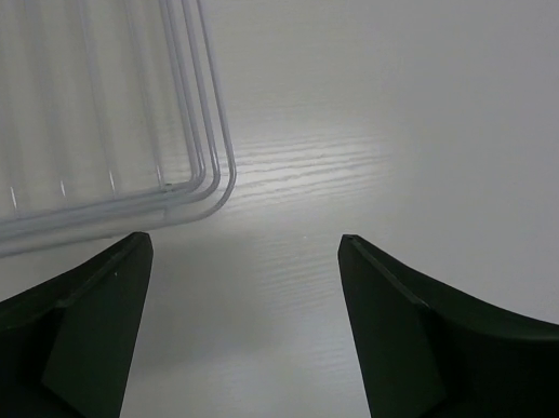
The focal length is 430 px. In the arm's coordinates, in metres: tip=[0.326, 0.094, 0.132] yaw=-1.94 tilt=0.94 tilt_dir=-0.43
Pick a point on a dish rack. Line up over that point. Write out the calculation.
Dish rack: pixel (62, 119)
Spot straight below the gripper: (225, 231)
Offset right in the image ≈ -0.109 m
Offset up in the image ≈ 0.077 m
Image right, in the arm's axes = (cos(yaw), sin(yaw)) = (cos(-1.94), sin(-1.94)) = (-0.361, -0.933)
Image up, in the arm's axes = (-sin(yaw), cos(yaw)) = (0.933, -0.361)
Move = offset right × image right + offset up × image up = -0.109 × (-0.361, -0.933) + 0.077 × (0.933, -0.361) = (0.111, 0.074) m
Goal = tip + move = (0.326, 0.094) + (0.111, 0.074) = (0.437, 0.168) m
Distance to move = √(0.111² + 0.074²) = 0.133 m
Already lined up (within 0.02 m)? 0.133 ≥ 0.02, so no
